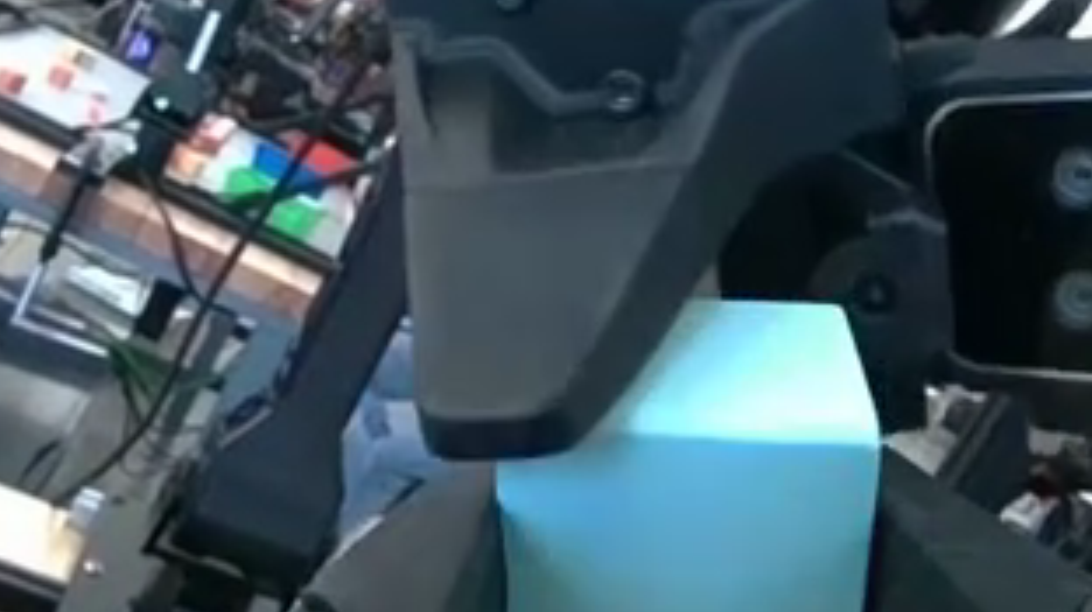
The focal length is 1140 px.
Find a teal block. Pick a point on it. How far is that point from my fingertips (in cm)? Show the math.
Where the fingertips would meet: pixel (666, 513), depth ≈ 11.0 cm
Teal block: pixel (687, 529), depth ≈ 9.4 cm
Ahead = object depth − fingertip depth = 9.4 − 11.0 = -1.6 cm
Right of the fingertips ≈ 0.0 cm
Down from the fingertips ≈ -0.1 cm
Total distance = √(ahead² + right² + down²) = √((-1.6)² + 0.0² + (-0.1)²) = 1.6 cm
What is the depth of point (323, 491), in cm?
58.3
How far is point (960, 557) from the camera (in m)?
0.081
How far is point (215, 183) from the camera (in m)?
1.657
